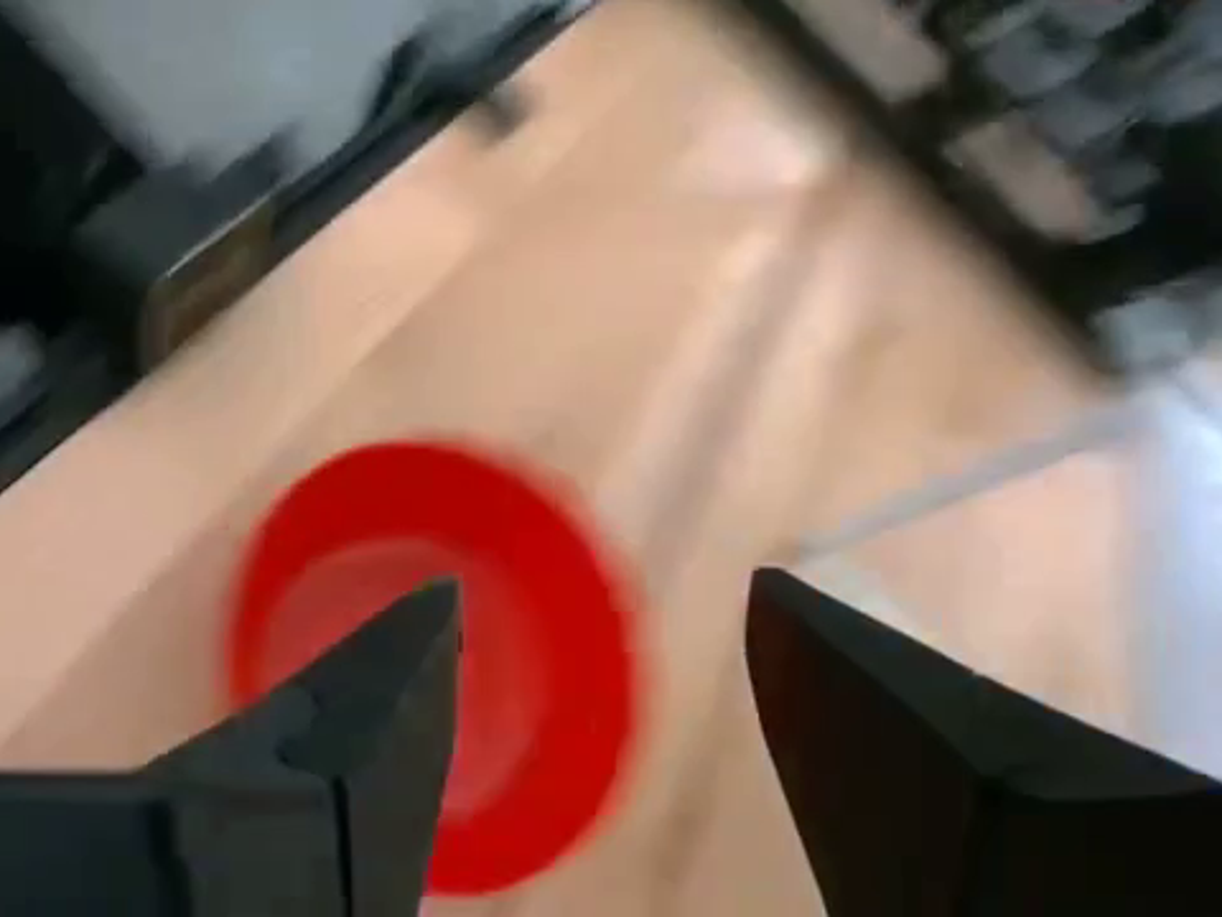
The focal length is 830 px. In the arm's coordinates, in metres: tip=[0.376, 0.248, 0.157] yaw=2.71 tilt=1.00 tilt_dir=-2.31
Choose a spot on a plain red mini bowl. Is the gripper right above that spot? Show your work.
Plain red mini bowl: pixel (408, 513)
Spot straight below the gripper: (316, 797)
Offset right in the image ≈ 0.014 m
Offset up in the image ≈ 0.084 m
Image right, in the arm's axes = (cos(yaw), sin(yaw)) = (cos(2.71), sin(2.71)) = (-0.908, 0.418)
Image up, in the arm's axes = (-sin(yaw), cos(yaw)) = (-0.418, -0.908)
Move = offset right × image right + offset up × image up = 0.014 × (-0.908, 0.418) + 0.084 × (-0.418, -0.908) = (-0.048, -0.070) m
Target = tip + move = (0.376, 0.248) + (-0.048, -0.070) = (0.328, 0.178) m
Distance to move = √((-0.048)² + (-0.070)²) = 0.085 m
Lined up (within 0.02 m)? 0.085 ≥ 0.02, so no
